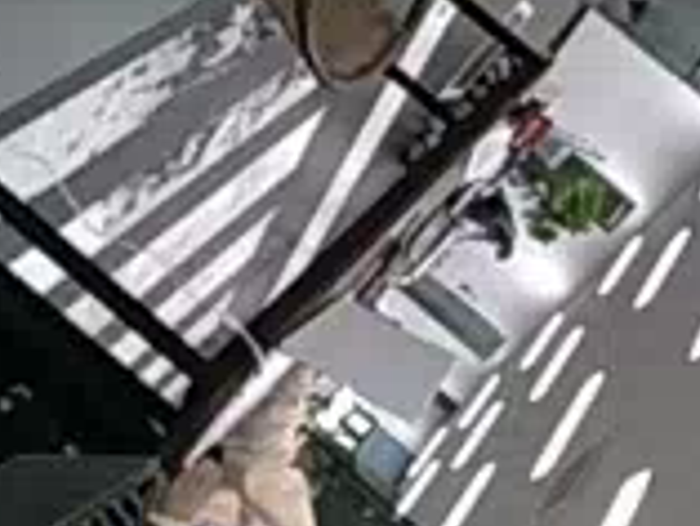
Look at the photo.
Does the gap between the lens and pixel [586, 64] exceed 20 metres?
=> no
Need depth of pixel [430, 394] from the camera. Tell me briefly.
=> 1.61 metres from the camera.
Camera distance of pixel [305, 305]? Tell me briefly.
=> Maybe 1.63 metres.
